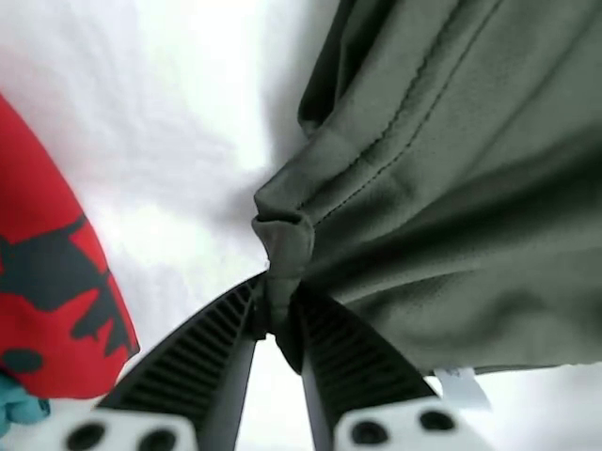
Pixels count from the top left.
Q1. How far away from the viewer does the spot at 356,220 sit? No need to be exact.
A1. 128 millimeters

Q2. How far away from the viewer does the white tag at 459,382 sit? No need to be exact.
A2. 174 millimeters

Q3. How far away from the viewer does the spot at 363,258 sit? No need to be exact.
A3. 140 millimeters

Q4. How far away from the viewer does the dark shirt at 451,188 sit? No need to be exact.
A4. 128 millimeters

Q5. How far away from the viewer does the spot at 102,146 sit? No need to be exact.
A5. 117 millimeters

Q6. How far away from the viewer does the spot at 102,388 sit? No need to be exact.
A6. 136 millimeters

Q7. Checking: how far is the white tag at 459,382 from the spot at 356,220? No need to be exact.
A7. 94 millimeters

Q8. distance camera the spot at 454,154
No need to be exact.
A8. 118 millimeters

